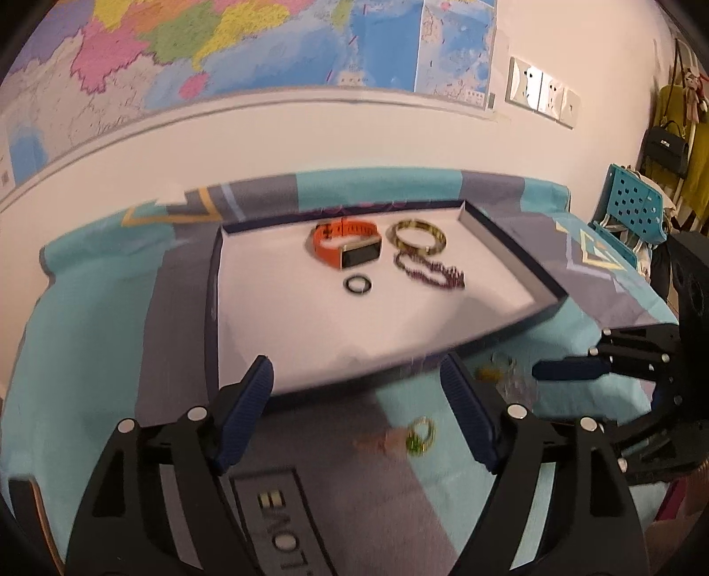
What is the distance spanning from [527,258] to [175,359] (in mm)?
337

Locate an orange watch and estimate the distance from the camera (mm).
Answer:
(348,248), 234 mm

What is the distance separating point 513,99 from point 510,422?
49.6cm

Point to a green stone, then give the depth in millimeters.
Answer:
(420, 436), 143 millimeters

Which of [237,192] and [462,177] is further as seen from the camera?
[462,177]

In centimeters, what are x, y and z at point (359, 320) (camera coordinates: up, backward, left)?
(-2.6, -20.7, -0.2)

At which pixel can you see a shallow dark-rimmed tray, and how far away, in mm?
(212, 310), 172 mm

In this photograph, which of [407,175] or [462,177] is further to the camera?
[462,177]

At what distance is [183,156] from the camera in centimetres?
25.5

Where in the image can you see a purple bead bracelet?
(429, 270)

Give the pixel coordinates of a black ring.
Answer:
(358, 285)

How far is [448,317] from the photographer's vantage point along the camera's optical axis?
215mm

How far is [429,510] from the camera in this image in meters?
0.11

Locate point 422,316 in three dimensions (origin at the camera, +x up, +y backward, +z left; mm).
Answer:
(-24, -214, -54)

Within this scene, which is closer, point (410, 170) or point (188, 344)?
point (188, 344)

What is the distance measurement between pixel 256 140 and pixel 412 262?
0.23m

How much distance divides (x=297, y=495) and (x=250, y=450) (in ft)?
0.12

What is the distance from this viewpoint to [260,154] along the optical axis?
0.960ft

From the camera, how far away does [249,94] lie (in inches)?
9.35

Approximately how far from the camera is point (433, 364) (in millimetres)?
168

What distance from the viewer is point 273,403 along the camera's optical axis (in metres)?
0.14

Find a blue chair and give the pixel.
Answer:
(633,203)

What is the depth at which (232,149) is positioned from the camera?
10.83 inches
